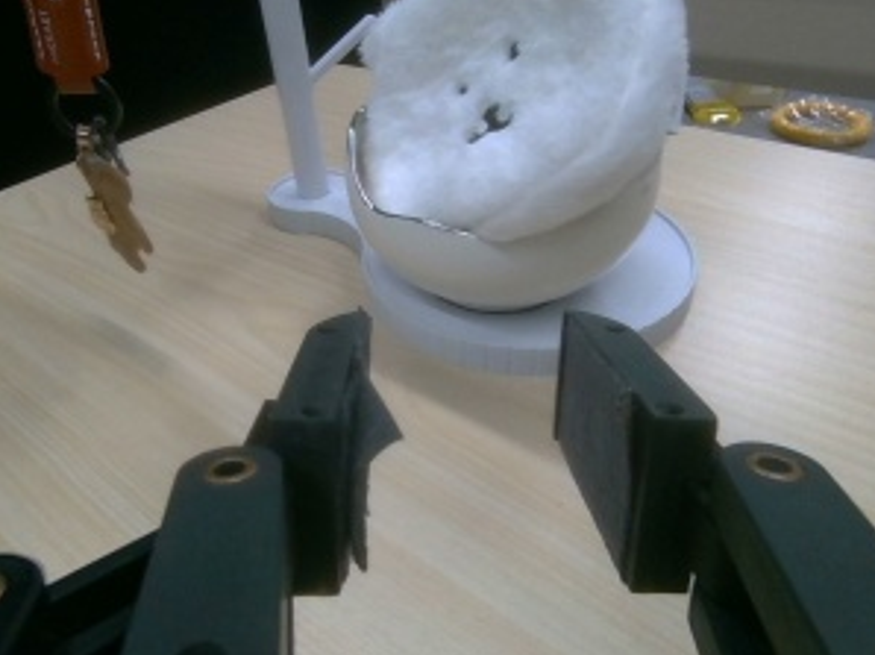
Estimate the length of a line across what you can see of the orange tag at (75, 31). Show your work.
Physical span ~ 2.3 cm
Endpoints: (33, 40), (100, 27)
Apparent span = sqrt((100 - 33)**2 + (40 - 27)**2) = 68 px
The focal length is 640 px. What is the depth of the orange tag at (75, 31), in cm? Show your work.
Depth = focal length * physical span / apparent span = 640 * 2.3 / 68 = 21.6 cm
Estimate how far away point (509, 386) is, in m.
0.270
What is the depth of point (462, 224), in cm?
23.2
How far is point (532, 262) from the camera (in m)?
0.239
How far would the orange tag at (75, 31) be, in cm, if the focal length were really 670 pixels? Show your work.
Depth = focal length * physical span / apparent span = 670 * 2.3 / 68 = 22.7 cm
